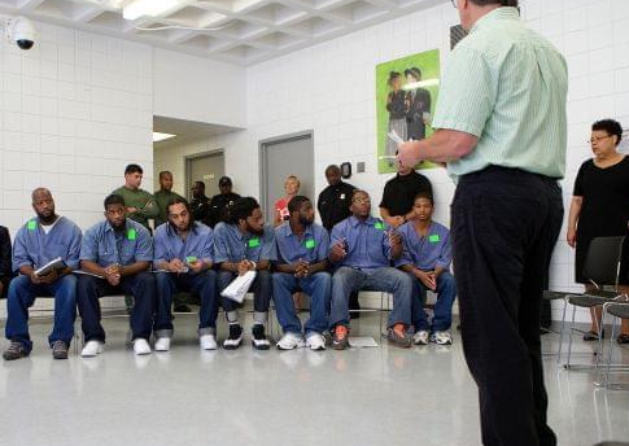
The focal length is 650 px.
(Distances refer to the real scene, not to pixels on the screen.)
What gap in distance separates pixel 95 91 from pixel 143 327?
12.1ft

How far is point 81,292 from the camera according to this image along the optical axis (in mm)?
4599

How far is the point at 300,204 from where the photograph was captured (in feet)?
16.6

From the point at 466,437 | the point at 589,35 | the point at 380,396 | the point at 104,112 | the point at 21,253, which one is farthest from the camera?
the point at 104,112

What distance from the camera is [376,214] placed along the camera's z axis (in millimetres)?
7265

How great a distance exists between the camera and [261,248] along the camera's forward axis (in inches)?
196

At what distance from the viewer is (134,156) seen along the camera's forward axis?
24.9 ft

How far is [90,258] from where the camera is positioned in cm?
479

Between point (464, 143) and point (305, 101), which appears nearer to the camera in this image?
point (464, 143)

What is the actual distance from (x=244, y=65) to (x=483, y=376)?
7.35m

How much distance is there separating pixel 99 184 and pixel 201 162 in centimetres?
245

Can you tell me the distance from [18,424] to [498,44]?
2.41 meters

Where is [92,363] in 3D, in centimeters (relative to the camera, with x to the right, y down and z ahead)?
(-145, 92, 422)

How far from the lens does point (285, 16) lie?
282 inches

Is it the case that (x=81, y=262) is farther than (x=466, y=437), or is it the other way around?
(x=81, y=262)

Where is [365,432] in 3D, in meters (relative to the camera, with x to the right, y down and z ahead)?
(0.20, 0.84, 2.63)

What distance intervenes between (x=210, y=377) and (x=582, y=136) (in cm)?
390

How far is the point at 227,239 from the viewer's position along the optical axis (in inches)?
196

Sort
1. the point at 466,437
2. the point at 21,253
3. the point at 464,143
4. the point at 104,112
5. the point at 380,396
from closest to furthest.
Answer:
the point at 464,143, the point at 466,437, the point at 380,396, the point at 21,253, the point at 104,112

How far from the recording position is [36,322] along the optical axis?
6424 millimetres

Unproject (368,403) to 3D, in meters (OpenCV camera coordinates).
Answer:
(0.26, 0.86, 3.11)

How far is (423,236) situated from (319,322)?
3.70ft

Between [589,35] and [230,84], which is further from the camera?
[230,84]
